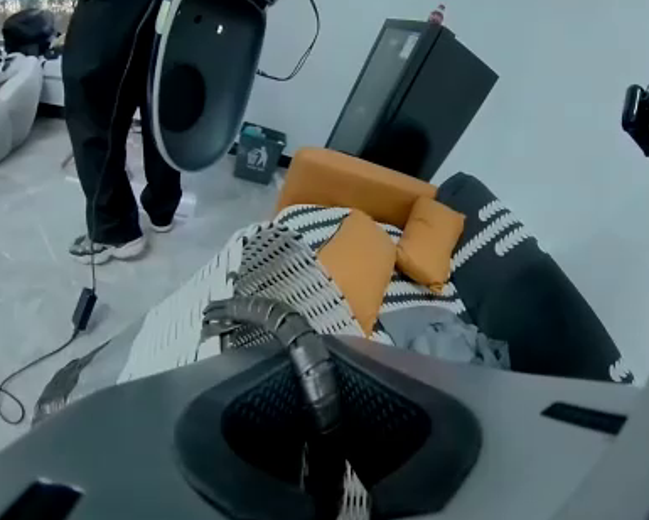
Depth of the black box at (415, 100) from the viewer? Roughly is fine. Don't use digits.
seven hundred fifty-two millimetres
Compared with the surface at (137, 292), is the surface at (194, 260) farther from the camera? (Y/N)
Y
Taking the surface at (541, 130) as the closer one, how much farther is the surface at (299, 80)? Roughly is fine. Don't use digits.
five hundred six millimetres
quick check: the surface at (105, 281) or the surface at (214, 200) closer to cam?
the surface at (105, 281)
